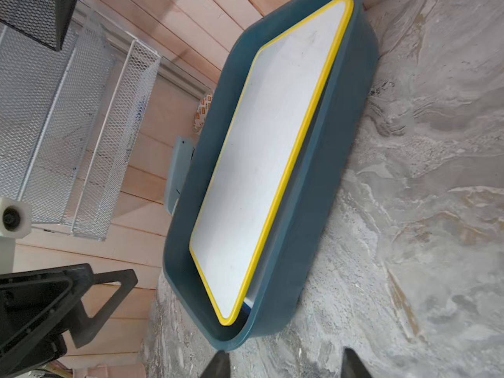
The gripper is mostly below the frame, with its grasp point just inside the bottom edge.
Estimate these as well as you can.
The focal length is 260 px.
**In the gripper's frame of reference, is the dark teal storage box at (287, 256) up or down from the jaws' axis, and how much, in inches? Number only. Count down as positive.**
1.7

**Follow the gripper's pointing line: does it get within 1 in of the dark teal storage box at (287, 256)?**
No.

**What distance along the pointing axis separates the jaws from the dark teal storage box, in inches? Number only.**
5.0

